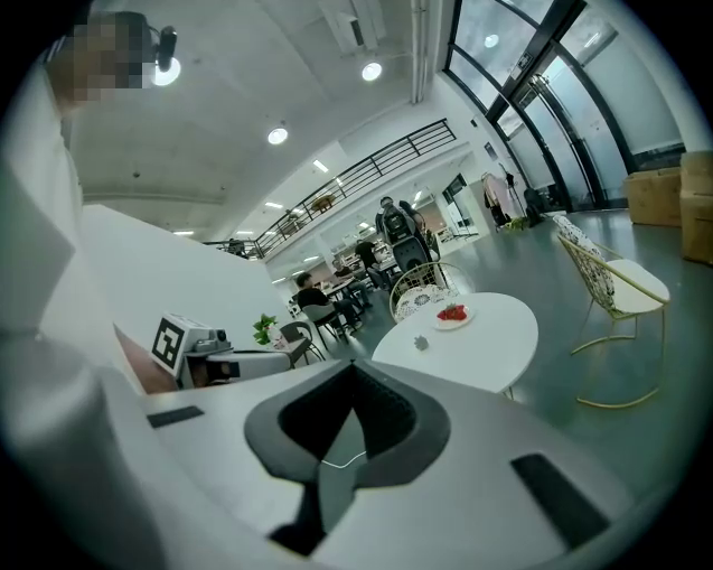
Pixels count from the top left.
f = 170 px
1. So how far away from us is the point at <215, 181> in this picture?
In this image, the depth of the point at <215, 181> is roughly 391.7 cm.
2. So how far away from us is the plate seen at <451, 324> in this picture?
In this image, the depth of the plate seen at <451, 324> is roughly 48.3 cm.
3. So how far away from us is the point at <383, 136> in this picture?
In this image, the depth of the point at <383, 136> is roughly 401.3 cm.
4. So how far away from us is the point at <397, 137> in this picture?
In this image, the depth of the point at <397, 137> is roughly 395.4 cm.
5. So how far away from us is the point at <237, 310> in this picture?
In this image, the depth of the point at <237, 310> is roughly 256.5 cm.
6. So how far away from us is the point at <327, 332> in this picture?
In this image, the depth of the point at <327, 332> is roughly 332.8 cm.
